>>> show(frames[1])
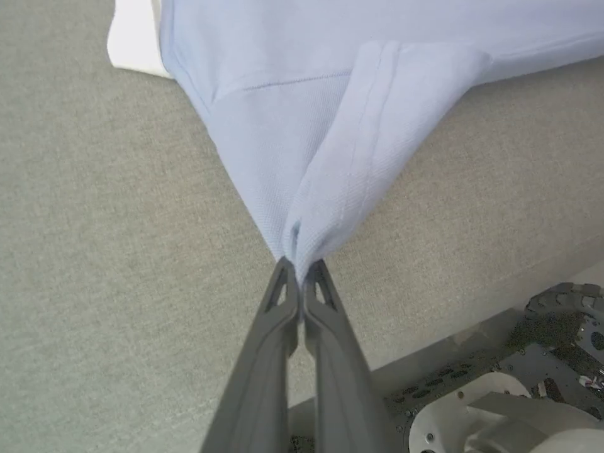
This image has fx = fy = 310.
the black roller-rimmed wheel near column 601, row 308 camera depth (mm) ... 396
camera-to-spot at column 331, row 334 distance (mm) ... 71
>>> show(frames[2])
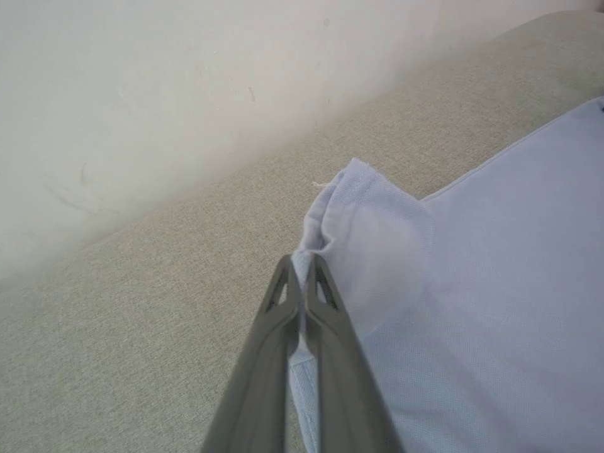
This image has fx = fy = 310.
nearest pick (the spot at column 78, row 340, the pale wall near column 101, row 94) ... spot at column 78, row 340
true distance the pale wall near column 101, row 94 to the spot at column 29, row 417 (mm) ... 304
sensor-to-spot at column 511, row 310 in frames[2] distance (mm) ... 187
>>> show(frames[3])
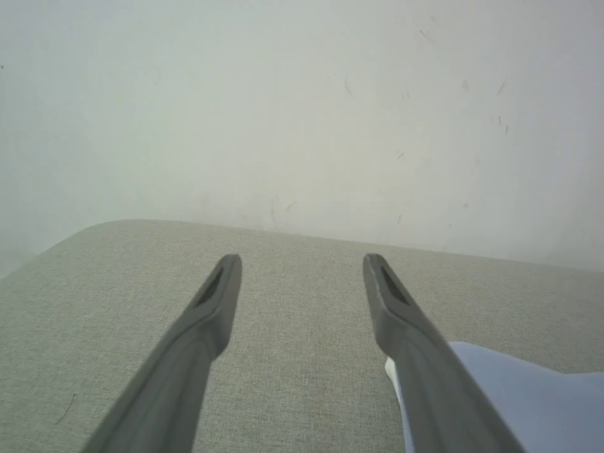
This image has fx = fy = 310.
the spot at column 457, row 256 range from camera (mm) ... 476
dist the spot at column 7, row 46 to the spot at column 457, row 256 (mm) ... 906
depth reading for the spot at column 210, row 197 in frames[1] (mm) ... 190
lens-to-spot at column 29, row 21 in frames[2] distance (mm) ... 270
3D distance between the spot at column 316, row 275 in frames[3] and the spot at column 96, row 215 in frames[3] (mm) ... 597
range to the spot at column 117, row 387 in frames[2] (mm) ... 197
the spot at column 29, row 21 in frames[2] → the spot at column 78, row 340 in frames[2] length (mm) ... 279
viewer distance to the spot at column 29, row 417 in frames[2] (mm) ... 195
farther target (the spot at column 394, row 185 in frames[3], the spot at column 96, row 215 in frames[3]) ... spot at column 96, row 215 in frames[3]
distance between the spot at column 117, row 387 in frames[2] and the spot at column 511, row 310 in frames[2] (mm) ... 260
